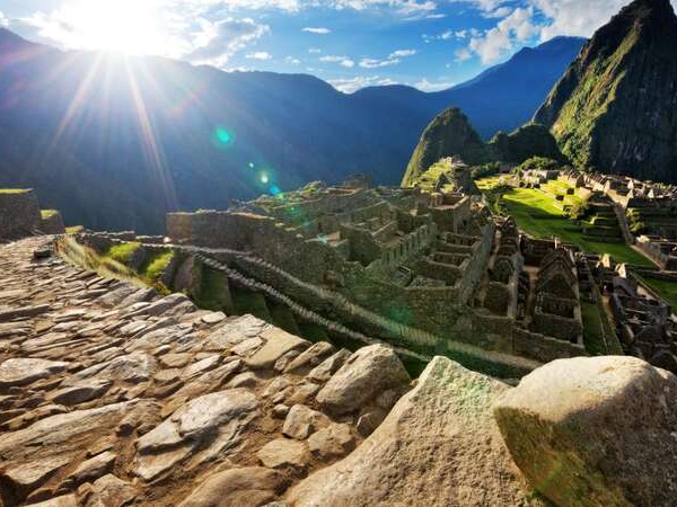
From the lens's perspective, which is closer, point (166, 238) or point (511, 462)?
point (511, 462)

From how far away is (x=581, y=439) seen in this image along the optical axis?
2267mm

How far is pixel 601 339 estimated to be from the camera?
67.4 feet

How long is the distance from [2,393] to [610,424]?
6025 millimetres

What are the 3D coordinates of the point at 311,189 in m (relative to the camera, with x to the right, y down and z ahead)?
(-2.62, -6.26, 37.70)

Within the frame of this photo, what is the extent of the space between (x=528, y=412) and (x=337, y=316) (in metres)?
15.0

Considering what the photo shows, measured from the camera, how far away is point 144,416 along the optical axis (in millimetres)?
4038

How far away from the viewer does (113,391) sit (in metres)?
4.54

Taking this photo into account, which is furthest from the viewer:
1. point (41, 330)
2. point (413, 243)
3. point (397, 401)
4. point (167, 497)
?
point (413, 243)

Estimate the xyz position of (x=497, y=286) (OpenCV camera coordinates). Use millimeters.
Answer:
(9139, 1923, 22197)

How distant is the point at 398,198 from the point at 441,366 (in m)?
33.9

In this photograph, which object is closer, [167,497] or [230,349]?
[167,497]

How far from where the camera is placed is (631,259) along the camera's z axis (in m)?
50.2

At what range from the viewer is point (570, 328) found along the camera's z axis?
1965cm

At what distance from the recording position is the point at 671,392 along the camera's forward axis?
246 cm

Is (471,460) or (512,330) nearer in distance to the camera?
(471,460)

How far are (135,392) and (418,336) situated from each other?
15.5 m

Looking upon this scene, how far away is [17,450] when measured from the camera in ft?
11.8

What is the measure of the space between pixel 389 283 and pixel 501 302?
7616 millimetres

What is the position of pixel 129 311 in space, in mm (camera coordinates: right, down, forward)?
(-3786, 1051, 6914)

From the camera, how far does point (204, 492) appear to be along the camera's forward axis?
9.78 feet

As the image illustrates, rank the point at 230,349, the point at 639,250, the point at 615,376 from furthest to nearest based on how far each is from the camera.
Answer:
the point at 639,250 → the point at 230,349 → the point at 615,376

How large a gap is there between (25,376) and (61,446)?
1.77 meters
